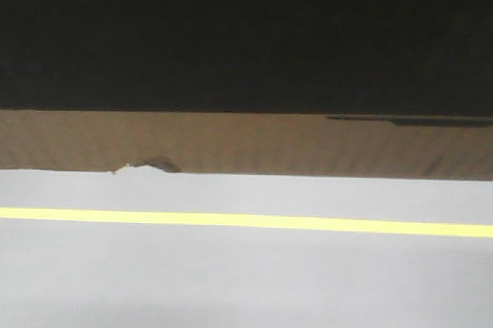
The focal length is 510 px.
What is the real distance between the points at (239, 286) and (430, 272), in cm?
53.3
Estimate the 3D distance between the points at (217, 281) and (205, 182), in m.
0.565
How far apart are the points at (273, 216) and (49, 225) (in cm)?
73.7
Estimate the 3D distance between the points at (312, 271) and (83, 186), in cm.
90.1
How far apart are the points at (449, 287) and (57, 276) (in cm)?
107.2
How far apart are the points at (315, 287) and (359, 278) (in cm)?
13.2
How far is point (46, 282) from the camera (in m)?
1.421
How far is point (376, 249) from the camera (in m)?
1.523
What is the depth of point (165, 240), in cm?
158.2
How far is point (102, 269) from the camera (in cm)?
146.7
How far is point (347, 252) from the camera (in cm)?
150.9
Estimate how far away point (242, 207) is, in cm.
173.4
